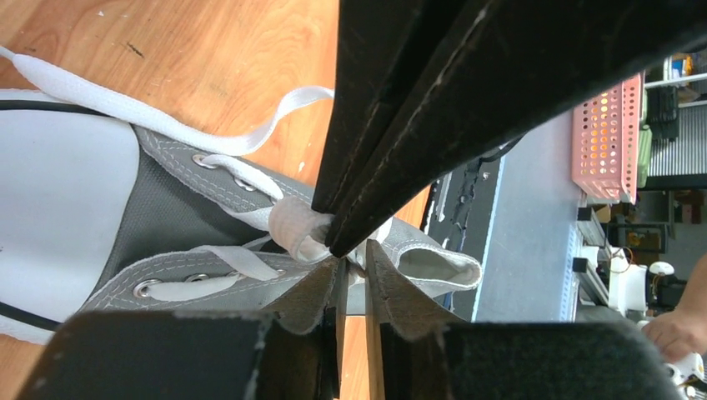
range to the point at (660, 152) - 374.5 cm
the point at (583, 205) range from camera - 76.2 cm
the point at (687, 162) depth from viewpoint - 360.2 cm
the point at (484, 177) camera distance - 40.8 cm
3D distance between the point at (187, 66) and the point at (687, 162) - 483.5 cm
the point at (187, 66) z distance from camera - 17.7 cm
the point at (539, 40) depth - 3.6 cm
